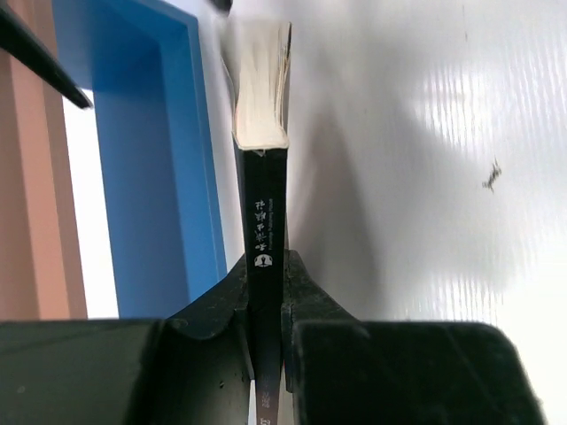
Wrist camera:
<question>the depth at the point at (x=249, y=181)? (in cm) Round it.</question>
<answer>About 7 centimetres.</answer>
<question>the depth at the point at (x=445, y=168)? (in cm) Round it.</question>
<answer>About 21 centimetres.</answer>
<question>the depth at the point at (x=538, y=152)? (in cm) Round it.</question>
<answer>About 18 centimetres.</answer>
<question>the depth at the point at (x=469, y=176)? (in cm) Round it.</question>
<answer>About 20 centimetres.</answer>
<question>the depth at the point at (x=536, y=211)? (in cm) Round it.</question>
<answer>About 18 centimetres.</answer>
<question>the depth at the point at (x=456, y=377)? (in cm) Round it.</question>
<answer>About 3 centimetres.</answer>
